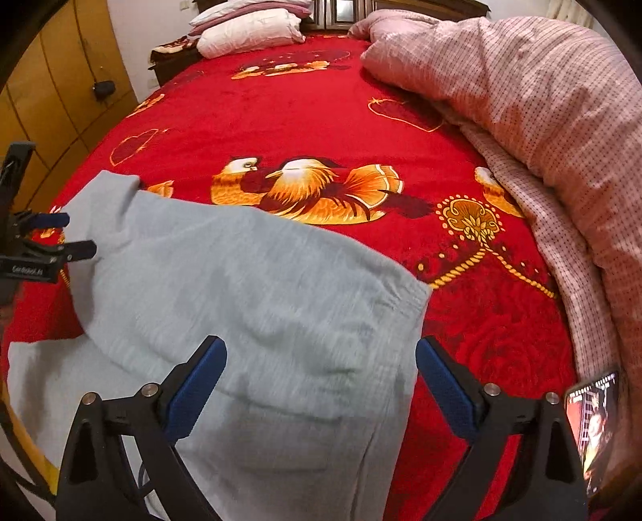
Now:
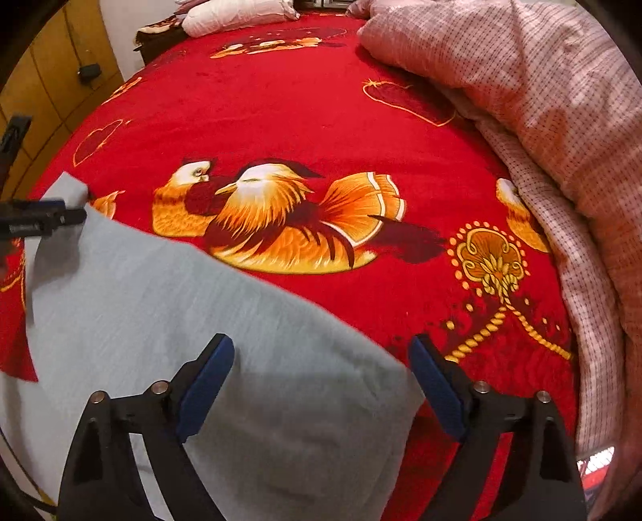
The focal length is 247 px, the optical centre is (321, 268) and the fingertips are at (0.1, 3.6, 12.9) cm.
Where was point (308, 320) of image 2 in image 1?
[342, 246]
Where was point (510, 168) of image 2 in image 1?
[486, 157]
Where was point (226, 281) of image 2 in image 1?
[283, 225]
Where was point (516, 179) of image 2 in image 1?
[491, 166]
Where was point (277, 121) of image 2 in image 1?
[304, 130]
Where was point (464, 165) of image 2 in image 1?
[449, 158]
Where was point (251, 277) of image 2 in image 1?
[301, 223]
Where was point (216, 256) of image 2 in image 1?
[272, 214]
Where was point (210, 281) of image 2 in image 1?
[271, 226]
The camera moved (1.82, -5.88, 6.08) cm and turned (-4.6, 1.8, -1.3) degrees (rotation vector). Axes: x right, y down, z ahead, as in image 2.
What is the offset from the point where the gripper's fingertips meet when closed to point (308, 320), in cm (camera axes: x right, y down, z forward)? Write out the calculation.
Match in image 1: (342, 246)
Lens distortion: small
Corrected for the turn = (342, 246) rotated by (4.6, -1.8, 1.3) degrees = (335, 226)
Parallax in y = 226 - 320 = -94 px
Pixels from centre = 226 - 268 = -42 px
Depth = (focal length · move down - pixels from centre · move ahead) / parallax = (247 · (-5.88) - (-42) · 6.08) / (-94) = (-1452.36 - (-255.36)) / (-94) = -1197 / (-94) = 12.7 cm
Right of the camera = (x - centre x) · depth / focal length = (308 - 321) · 12.7 / 247 = -0.7 cm
Down from the camera = (y - centre y) · depth / focal length = (320 - 268) · 12.7 / 247 = 2.7 cm
From the fingertips = (right, down, depth) - fingertips = (-0.7, 2.7, 12.7) - (0.1, 3.6, 12.9) = (-0.8, -0.9, -0.2) cm
Between the fingers? yes
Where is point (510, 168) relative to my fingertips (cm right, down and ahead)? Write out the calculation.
Match in image 1: (486, 157)
Lens distortion: too large to triangulate
Depth by eye ≈ 19.8 cm
Right of the camera ≈ 21.1 cm
Down from the camera ≈ -11.2 cm
From the fingertips = (right, down, depth) - fingertips = (21.1, -11.2, 19.8) - (0.1, 3.6, 12.9) = (21.0, -14.8, 6.9) cm
Between the fingers? no
